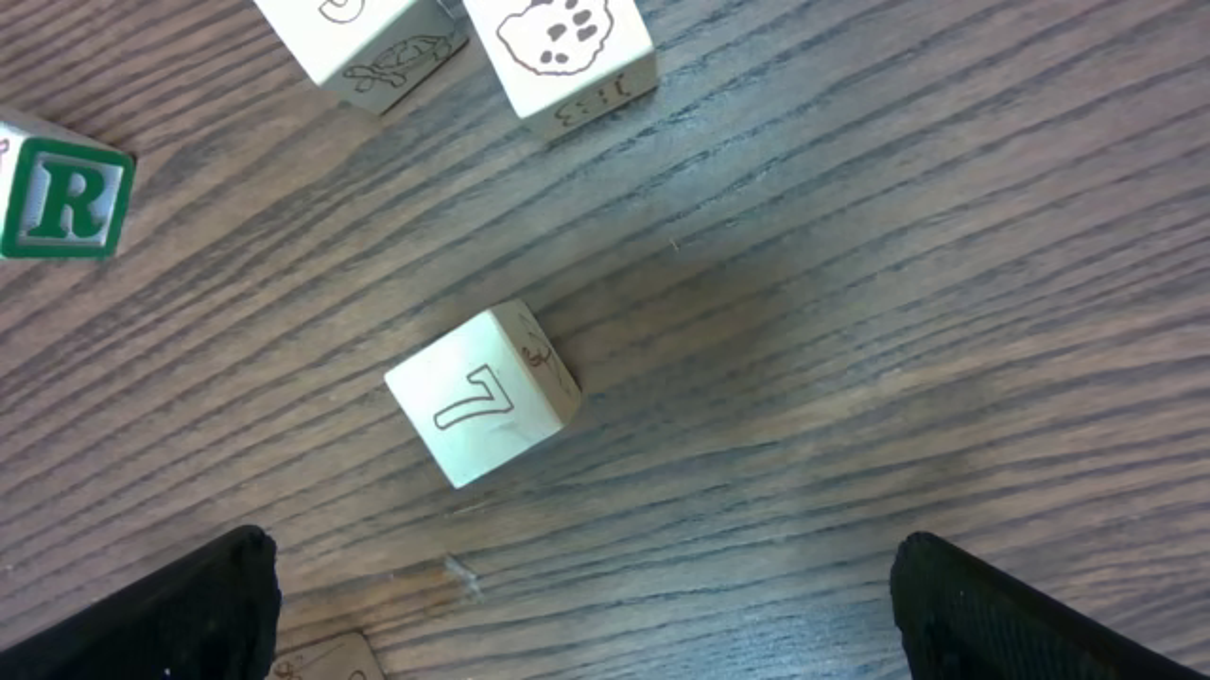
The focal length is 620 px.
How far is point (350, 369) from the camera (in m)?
0.17
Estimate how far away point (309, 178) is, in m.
0.16
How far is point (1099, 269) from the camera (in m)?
0.14
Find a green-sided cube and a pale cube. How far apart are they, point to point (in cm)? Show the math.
Green-sided cube: at (65, 176), depth: about 14.8 cm
Pale cube: at (367, 46), depth: about 12.5 cm
Difference across the image: about 8.5 cm
Depth difference = 14.8 - 12.5 = 2.3 cm
Distance = sqrt(difference across the image^2 + depth difference^2) = sqrt(8.5^2 + 2.3^2) = 8.8 cm
